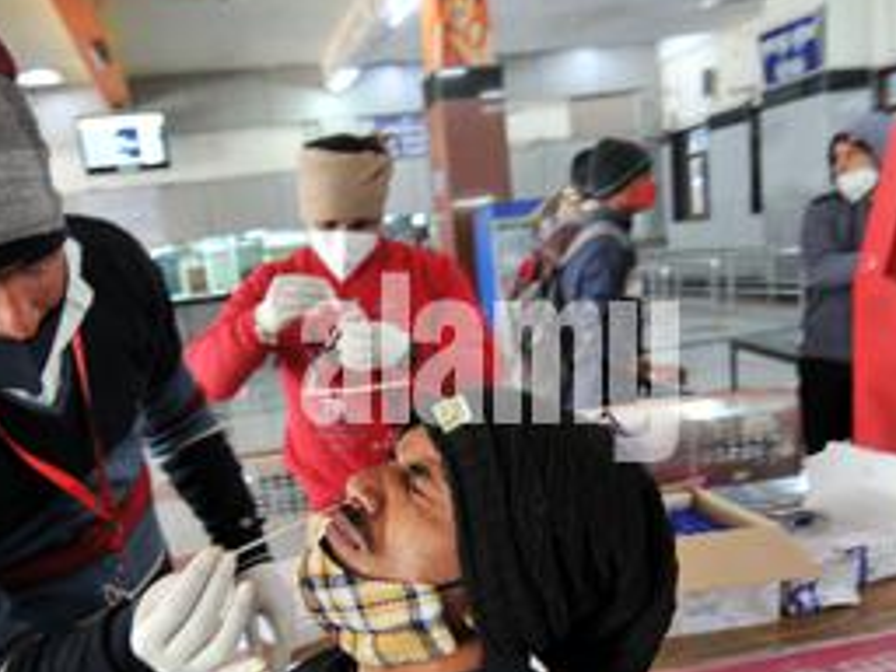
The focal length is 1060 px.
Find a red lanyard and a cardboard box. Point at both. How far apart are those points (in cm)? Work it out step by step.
Red lanyard: at (64, 477), depth ≈ 97.8 cm
Cardboard box: at (715, 439), depth ≈ 165.7 cm
Gap in the image plane ≈ 74.6 cm
Depth gap = 165.7 − 97.8 = 67.9 cm
Distance = √(gap in the image plane² + depth gap²) = √(74.6² + 67.9²) = 100.9 cm
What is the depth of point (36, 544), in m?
0.983
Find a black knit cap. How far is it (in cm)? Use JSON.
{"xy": [558, 544], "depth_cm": 89.8}
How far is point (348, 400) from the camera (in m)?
1.615
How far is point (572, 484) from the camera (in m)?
0.912
